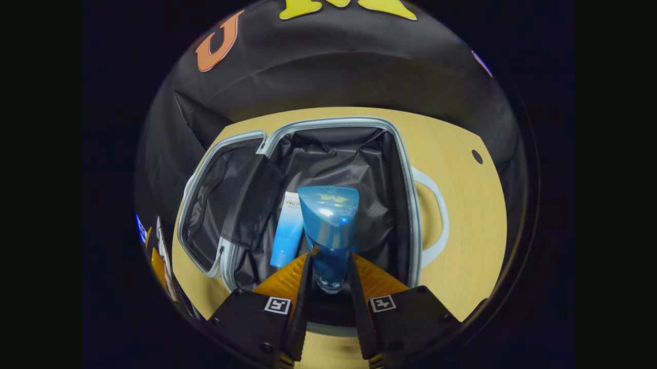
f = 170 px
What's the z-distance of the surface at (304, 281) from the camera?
0.09 m

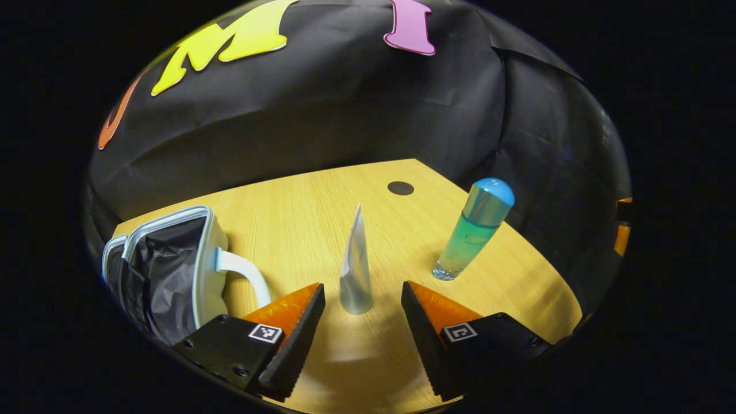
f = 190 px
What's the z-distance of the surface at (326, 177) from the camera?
0.37 m

